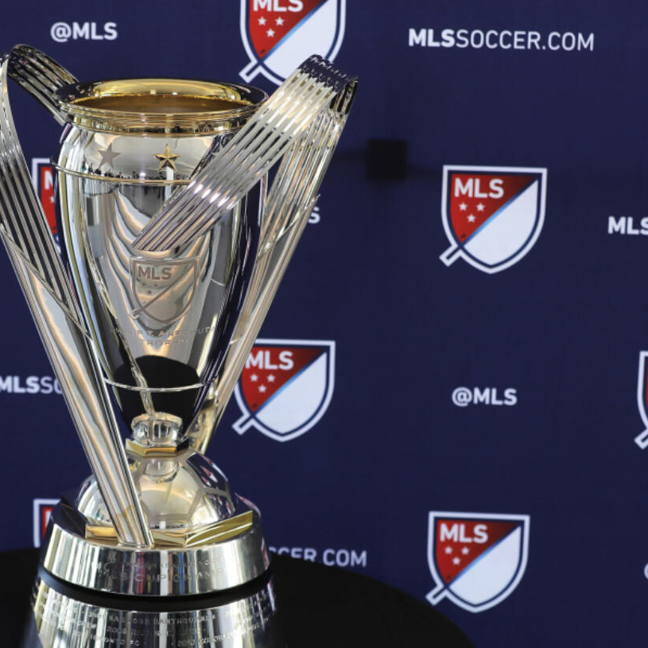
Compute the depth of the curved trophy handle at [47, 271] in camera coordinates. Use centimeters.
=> about 156.5 cm
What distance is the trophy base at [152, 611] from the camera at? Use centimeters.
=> about 157.5 cm
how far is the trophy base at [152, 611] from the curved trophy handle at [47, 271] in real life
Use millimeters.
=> about 315 mm
